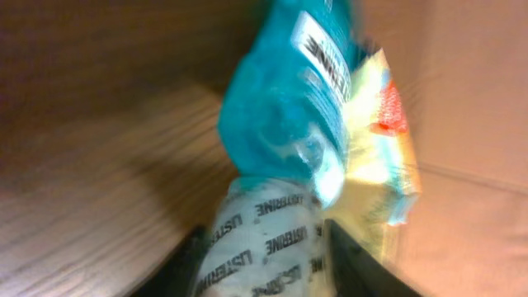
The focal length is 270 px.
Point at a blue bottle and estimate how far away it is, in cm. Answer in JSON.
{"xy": [283, 131], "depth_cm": 11.2}
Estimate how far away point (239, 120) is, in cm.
11.7
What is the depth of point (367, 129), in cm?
14.3
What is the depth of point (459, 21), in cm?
36.2
